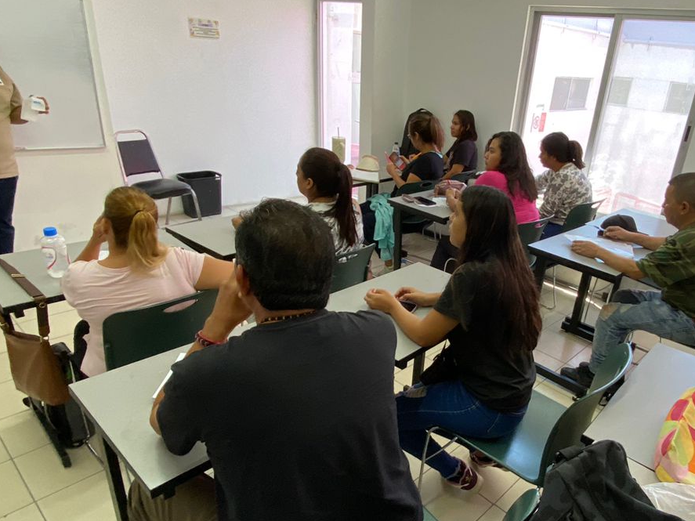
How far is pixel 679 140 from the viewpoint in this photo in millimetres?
3632

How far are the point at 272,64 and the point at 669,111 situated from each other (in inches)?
164

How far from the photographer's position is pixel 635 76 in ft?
12.7

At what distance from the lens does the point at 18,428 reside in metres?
2.66

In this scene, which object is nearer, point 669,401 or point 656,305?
point 669,401

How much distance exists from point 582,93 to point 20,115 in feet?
13.7

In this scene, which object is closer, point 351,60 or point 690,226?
point 690,226

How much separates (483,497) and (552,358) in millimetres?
1340

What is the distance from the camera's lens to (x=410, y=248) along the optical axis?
5103 millimetres

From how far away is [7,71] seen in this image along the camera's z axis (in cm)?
399

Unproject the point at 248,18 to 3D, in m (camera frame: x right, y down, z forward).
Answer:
(-0.93, -2.49, 5.84)

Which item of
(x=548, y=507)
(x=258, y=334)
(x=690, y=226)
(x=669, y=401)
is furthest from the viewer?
(x=690, y=226)

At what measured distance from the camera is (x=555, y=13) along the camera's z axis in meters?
4.23

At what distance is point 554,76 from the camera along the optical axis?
4.46 metres

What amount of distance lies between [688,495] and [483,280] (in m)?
0.83

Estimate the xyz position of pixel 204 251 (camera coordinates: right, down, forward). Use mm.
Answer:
(-677, -32, 2788)

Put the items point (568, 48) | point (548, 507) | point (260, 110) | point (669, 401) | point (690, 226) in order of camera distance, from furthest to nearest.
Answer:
point (260, 110) > point (568, 48) > point (690, 226) > point (669, 401) > point (548, 507)

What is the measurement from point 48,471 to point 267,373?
190 centimetres

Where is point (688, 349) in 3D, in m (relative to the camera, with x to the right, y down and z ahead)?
(2.35, 0.61, 3.18)

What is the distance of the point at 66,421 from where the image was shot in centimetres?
247

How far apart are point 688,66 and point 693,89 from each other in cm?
18

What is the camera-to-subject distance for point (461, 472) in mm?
2117

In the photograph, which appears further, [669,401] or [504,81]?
[504,81]
